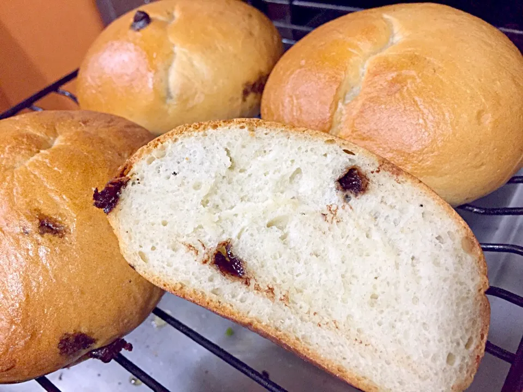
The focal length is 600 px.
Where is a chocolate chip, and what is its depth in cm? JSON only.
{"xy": [110, 350], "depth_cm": 14.2}
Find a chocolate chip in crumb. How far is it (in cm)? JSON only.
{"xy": [109, 194], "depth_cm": 12.9}
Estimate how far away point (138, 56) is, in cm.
17.3
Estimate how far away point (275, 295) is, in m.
0.129
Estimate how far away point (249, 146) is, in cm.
13.0
